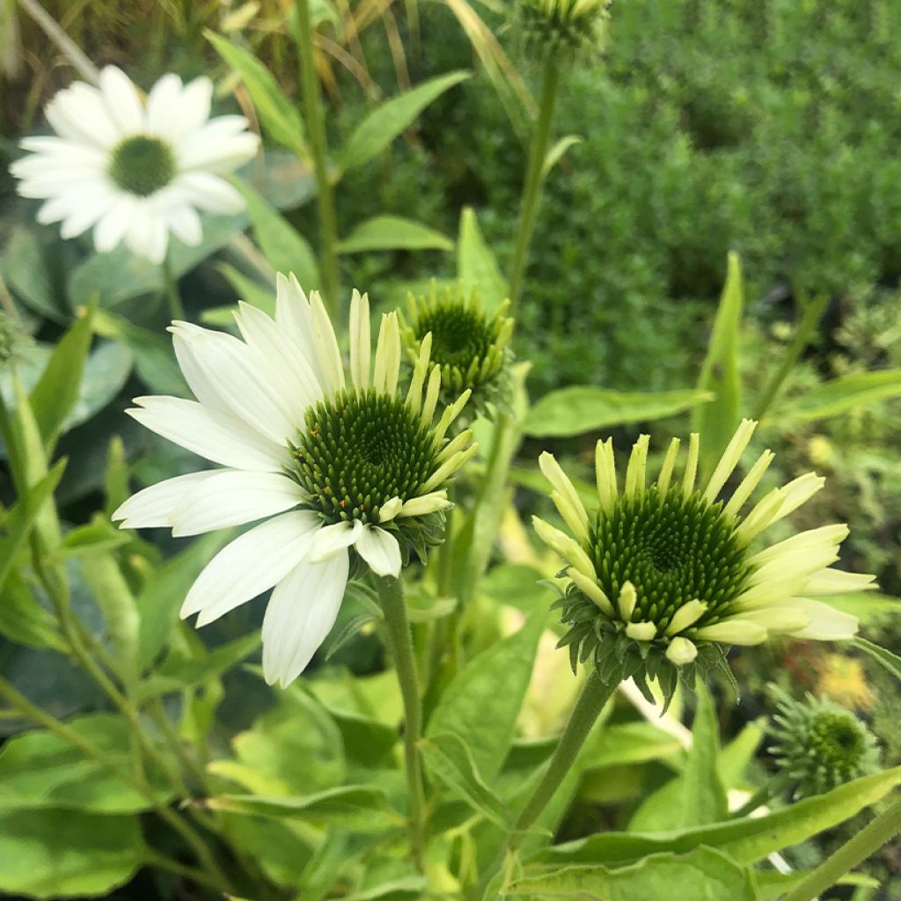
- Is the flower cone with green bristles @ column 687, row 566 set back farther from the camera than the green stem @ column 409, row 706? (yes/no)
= No.
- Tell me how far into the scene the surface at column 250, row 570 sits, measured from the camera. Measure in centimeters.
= 21.0
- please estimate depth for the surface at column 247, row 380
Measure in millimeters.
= 224
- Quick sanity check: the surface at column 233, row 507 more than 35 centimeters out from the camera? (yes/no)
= No.
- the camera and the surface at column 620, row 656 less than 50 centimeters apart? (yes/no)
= Yes.
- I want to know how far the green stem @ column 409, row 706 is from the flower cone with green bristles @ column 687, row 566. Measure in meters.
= 0.069
